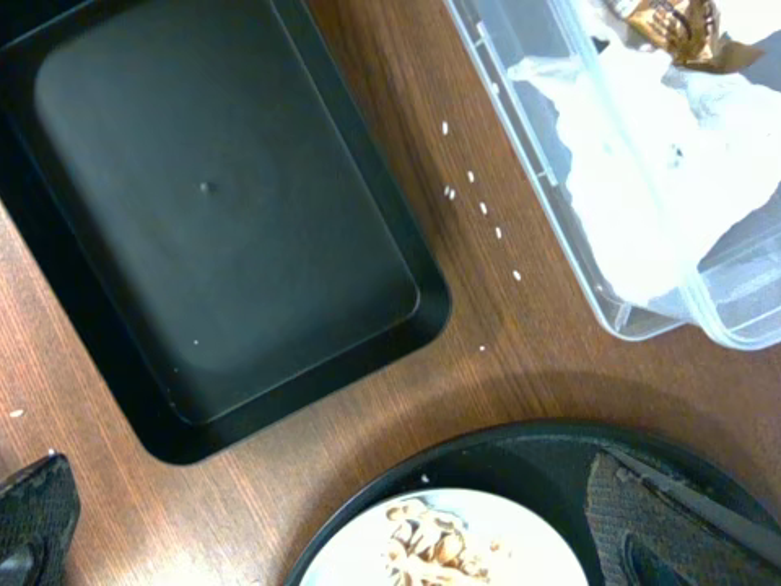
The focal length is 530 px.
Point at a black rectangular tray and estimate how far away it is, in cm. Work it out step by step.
Position in the image: (157, 114)
Opposite edges: (32, 251), (346, 90)
Apparent span = sqrt((346 - 32)^2 + (251 - 90)^2) = 353 px
Real span ≈ 19.5 cm
Distance from the camera = focal length * real span / apparent span = 530 * 19.5 / 353 = 29.3 cm
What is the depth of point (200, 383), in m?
0.323
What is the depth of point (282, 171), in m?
0.313
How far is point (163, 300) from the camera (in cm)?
31.8
